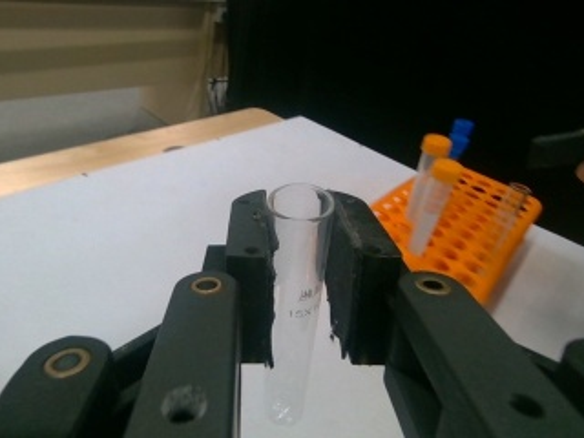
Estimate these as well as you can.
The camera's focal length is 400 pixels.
Compute the depth difference, point (263, 75) minus point (466, 281). Measure in inches. Reply in plain English. That's about 45.4 inches.
From where the camera stands, is point (6, 316) or point (294, 135) closer? Reply in plain English. It's point (6, 316).
How far is it from point (480, 291) over to point (64, 305) in inches? Reply in plain English. About 12.6 inches.
Compared to point (480, 291), how much farther from the lens is point (356, 119) in inches? Reply in plain English. Around 39.0 inches deeper.
